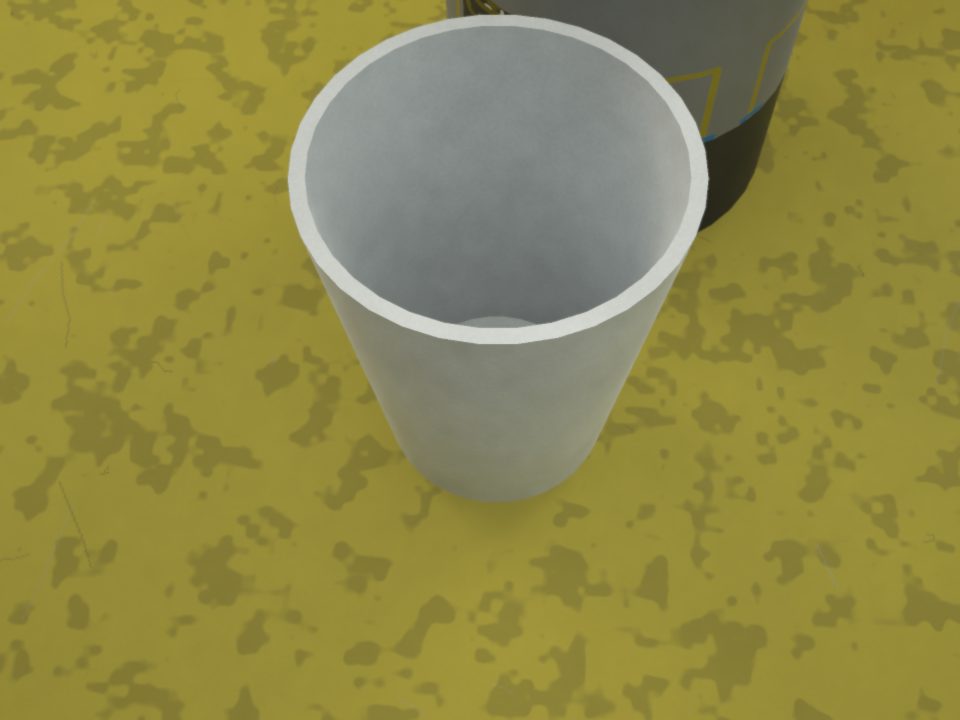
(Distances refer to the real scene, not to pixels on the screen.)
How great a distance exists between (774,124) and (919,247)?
0.06m

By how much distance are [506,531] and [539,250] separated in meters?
0.07

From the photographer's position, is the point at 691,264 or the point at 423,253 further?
the point at 691,264

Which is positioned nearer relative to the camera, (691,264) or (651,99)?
(651,99)

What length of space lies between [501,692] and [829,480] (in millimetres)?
93

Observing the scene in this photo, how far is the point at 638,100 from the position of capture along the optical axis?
22.1 centimetres

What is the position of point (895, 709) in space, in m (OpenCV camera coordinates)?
(0.089, 0.075, 0.248)

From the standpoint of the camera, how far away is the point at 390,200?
0.810ft

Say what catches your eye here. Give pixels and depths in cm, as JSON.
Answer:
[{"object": "cup", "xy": [497, 233], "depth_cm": 27.0}]

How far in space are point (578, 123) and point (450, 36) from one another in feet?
0.11

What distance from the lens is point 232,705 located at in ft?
0.82

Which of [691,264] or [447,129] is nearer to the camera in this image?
[447,129]

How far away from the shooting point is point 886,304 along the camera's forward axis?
0.30 m

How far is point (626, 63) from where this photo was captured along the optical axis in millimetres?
218

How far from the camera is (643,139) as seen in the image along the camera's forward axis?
225 mm

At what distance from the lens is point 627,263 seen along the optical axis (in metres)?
0.25

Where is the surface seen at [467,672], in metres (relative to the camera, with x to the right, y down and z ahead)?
(-0.003, 0.069, 0.253)

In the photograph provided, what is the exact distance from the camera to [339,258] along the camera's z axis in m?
0.23
